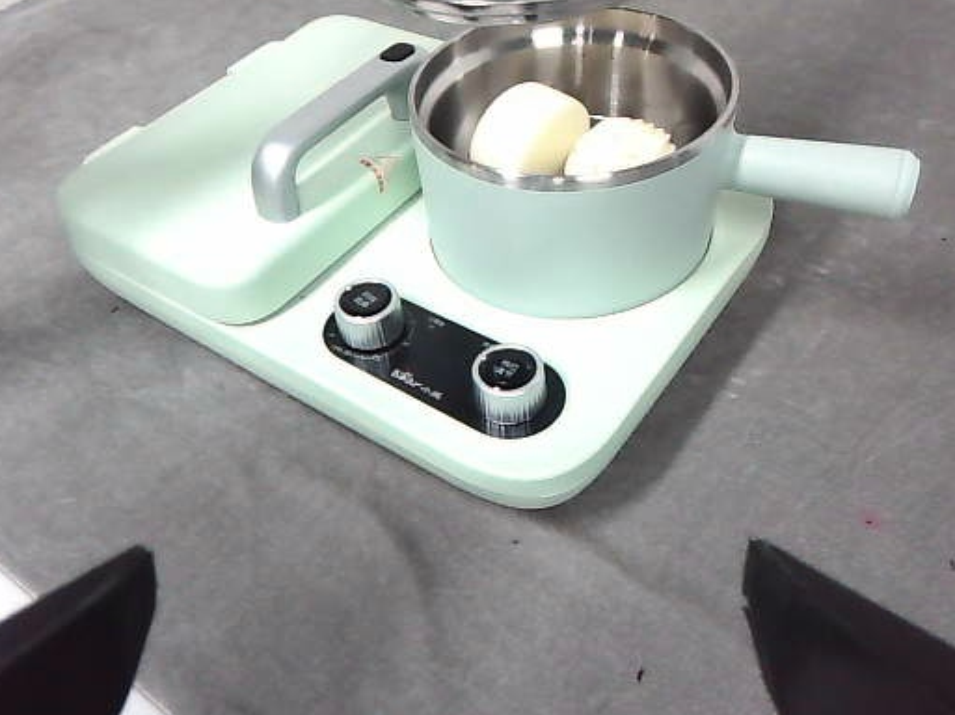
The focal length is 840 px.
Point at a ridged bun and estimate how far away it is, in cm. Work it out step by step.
Pixel: (617, 148)
Edges: (568, 157), (663, 130)
Apparent size = √((663 − 568)² + (157 − 130)²) = 99 px
True size ≈ 4.7 cm
Distance = focal length × true size ÷ apparent size = 840 × 4.7 ÷ 99 = 39.9 cm
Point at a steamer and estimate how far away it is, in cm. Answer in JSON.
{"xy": [583, 203], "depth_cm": 36.6}
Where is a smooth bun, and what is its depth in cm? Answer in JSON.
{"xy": [527, 129], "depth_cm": 41.4}
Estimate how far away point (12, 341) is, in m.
0.527
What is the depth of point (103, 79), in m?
0.751
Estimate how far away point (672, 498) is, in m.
0.407
